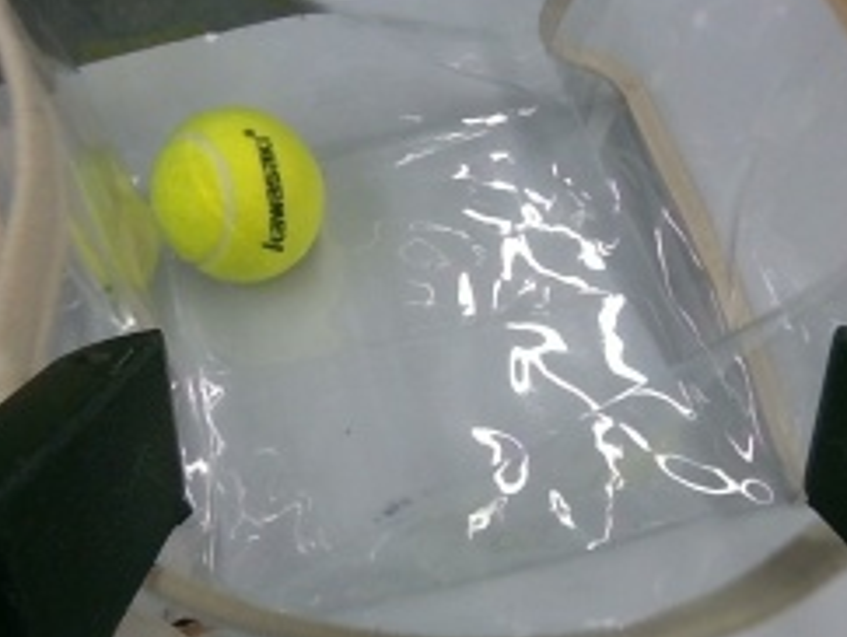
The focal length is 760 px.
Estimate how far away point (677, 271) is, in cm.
32.6
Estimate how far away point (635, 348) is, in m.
0.317
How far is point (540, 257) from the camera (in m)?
0.331
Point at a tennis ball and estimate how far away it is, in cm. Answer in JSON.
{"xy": [236, 176], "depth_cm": 27.7}
